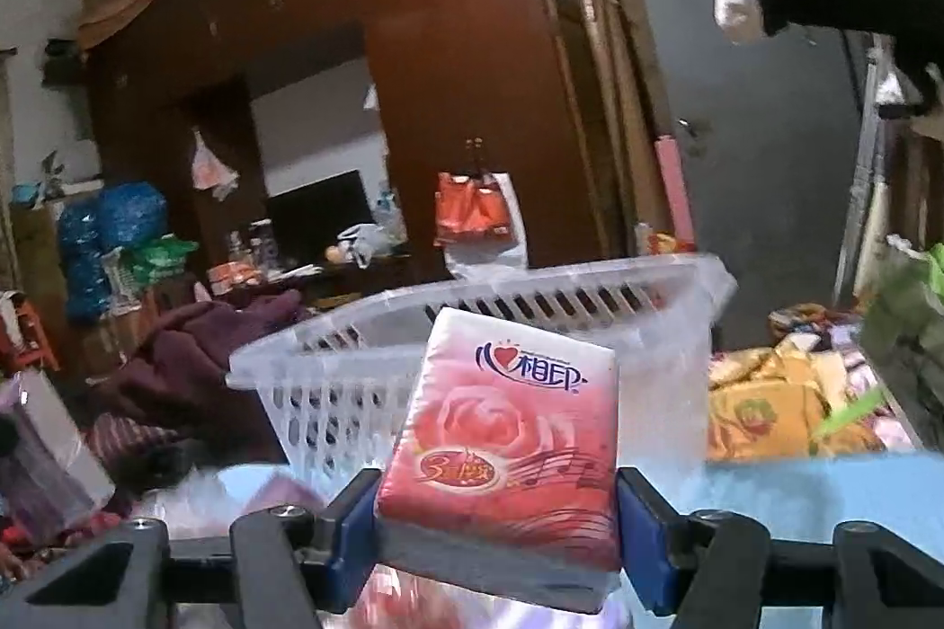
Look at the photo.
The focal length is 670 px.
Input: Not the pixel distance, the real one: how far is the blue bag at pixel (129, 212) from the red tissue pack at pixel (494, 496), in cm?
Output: 346 centimeters
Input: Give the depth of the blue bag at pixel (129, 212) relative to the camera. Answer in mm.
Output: 2970 millimeters
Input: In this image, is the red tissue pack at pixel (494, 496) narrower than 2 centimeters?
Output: No
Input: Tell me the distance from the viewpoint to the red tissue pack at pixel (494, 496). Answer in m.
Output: 0.12 meters
